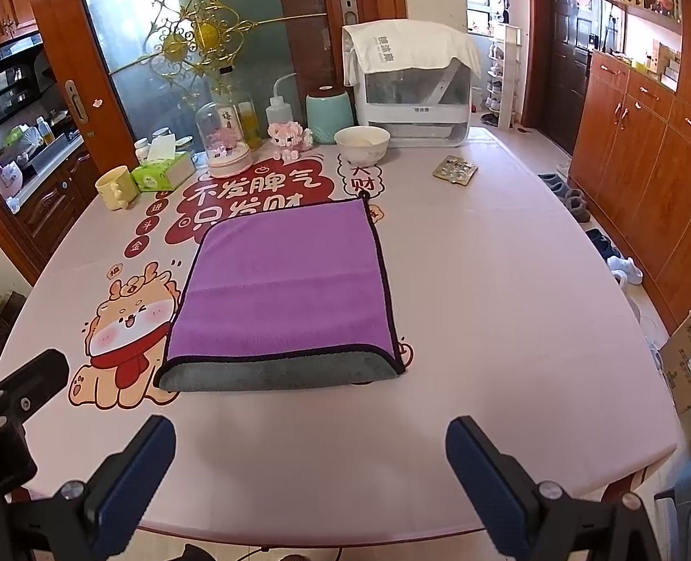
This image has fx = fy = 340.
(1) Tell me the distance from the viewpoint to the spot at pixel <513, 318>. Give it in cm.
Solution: Roughly 40.1cm from the viewpoint.
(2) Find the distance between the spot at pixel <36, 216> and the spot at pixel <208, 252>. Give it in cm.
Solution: approx 141.3cm
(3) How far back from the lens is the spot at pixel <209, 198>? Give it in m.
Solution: Depth: 0.647m.
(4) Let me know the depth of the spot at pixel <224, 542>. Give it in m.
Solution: 0.243m from the camera.
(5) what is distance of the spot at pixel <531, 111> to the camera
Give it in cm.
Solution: That's 265.4cm.
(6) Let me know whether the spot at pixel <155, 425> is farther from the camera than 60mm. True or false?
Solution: true
